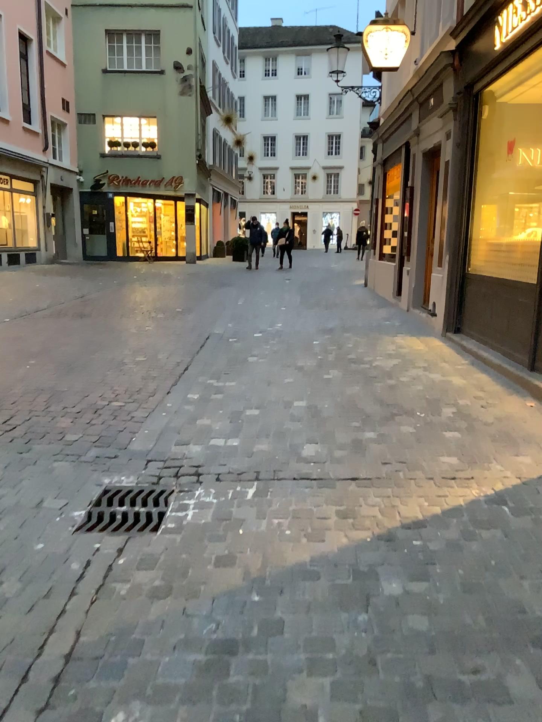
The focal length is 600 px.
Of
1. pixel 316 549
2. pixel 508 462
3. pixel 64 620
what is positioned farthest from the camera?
pixel 508 462

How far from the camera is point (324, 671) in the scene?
1732 millimetres

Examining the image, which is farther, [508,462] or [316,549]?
[508,462]

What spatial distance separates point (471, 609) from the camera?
2.01 m

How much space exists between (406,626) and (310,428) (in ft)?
6.51

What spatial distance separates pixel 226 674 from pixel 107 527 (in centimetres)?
106

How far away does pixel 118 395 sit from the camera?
14.9 feet

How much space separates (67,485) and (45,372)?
85.1 inches

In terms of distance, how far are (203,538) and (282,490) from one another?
58cm

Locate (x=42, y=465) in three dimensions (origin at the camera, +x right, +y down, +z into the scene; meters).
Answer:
(-1.22, 0.60, 3.23)

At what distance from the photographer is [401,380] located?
4949mm

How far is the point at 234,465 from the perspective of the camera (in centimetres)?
330

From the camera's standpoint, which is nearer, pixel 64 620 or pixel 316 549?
pixel 64 620

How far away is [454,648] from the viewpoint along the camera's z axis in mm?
1822

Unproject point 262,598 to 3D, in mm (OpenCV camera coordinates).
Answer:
(-25, 848, 2074)

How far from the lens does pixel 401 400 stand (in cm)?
442

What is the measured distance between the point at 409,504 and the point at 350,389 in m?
2.00

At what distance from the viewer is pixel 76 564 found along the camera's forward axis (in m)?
2.31

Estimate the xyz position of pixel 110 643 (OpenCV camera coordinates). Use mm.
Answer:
(-495, 900, 1859)

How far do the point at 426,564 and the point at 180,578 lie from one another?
36.3 inches

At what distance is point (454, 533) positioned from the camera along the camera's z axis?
2.50m

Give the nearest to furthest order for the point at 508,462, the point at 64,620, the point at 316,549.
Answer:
1. the point at 64,620
2. the point at 316,549
3. the point at 508,462
